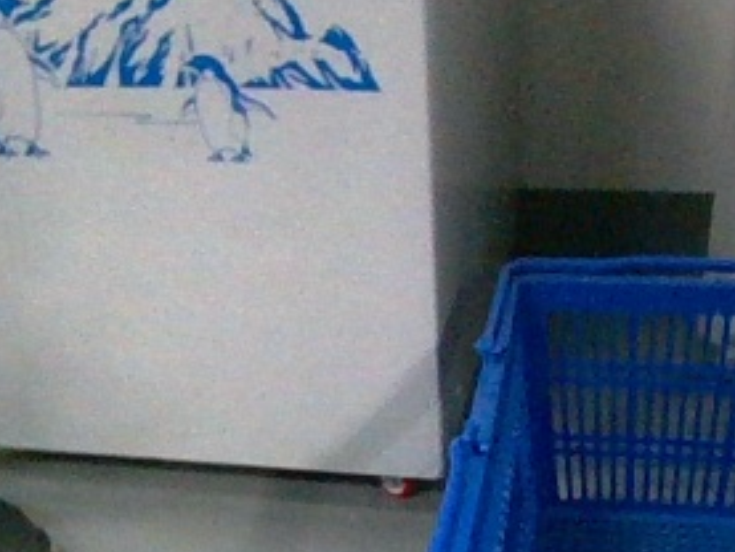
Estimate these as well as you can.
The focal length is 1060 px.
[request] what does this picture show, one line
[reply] A grainy indoor view of a white cabinet-like appliance decorated with blue penguins, next to a blue plastic basket.
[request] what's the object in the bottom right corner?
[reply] It's a blue plastic basket with slotted sides.
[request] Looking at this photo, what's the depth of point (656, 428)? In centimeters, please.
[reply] 86.7
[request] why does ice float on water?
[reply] Ice is less dense than liquid water because its molecules spread into an open crystal structure when it freezes.
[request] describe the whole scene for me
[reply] A large white boxy unit with blue penguin and ice artwork fills the left side, standing just off a grey floor. A blue plastic basket with slotted sides sits at the lower right, with a grey wall and a dark rectangular patch behind it. The image is grainy and a bit dim.
